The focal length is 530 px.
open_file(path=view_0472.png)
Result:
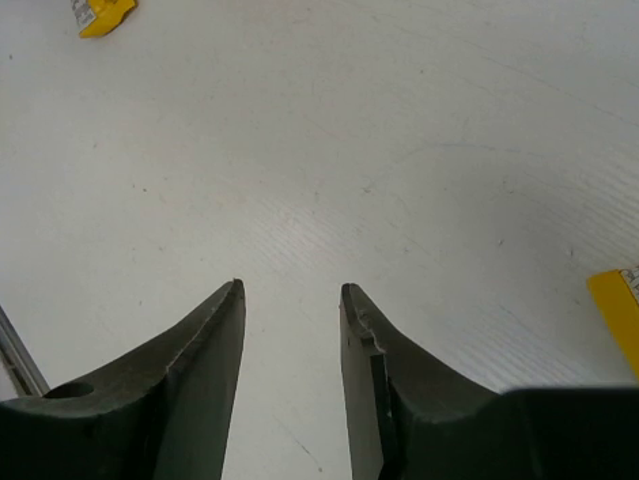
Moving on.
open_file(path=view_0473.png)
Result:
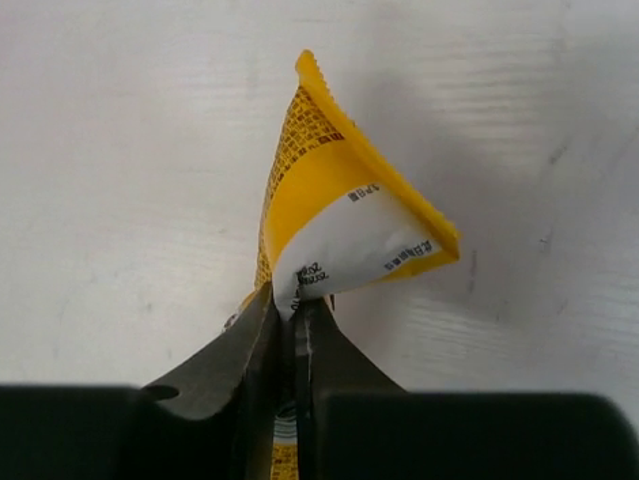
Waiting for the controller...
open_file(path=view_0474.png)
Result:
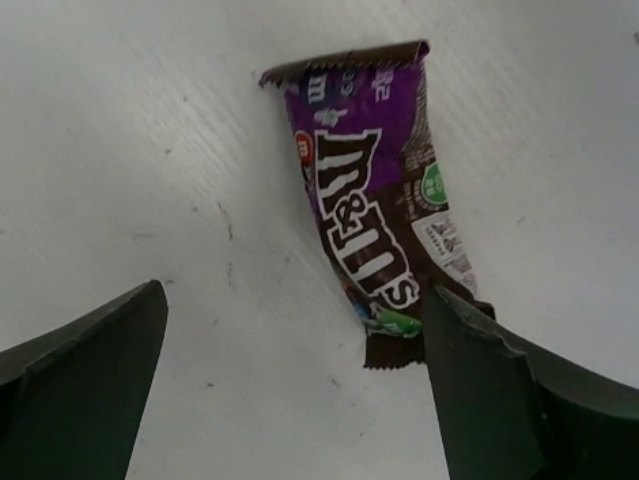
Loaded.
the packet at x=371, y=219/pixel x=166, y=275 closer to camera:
packet at x=371, y=219
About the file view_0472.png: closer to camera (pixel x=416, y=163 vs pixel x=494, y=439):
pixel x=494, y=439
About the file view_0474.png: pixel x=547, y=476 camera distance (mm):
69
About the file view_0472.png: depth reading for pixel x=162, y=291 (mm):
381
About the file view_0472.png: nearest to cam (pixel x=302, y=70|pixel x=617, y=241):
pixel x=617, y=241
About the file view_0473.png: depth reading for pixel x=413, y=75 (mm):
171
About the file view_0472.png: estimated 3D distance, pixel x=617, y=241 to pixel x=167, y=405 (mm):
206
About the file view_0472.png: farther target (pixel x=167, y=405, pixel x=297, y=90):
pixel x=297, y=90
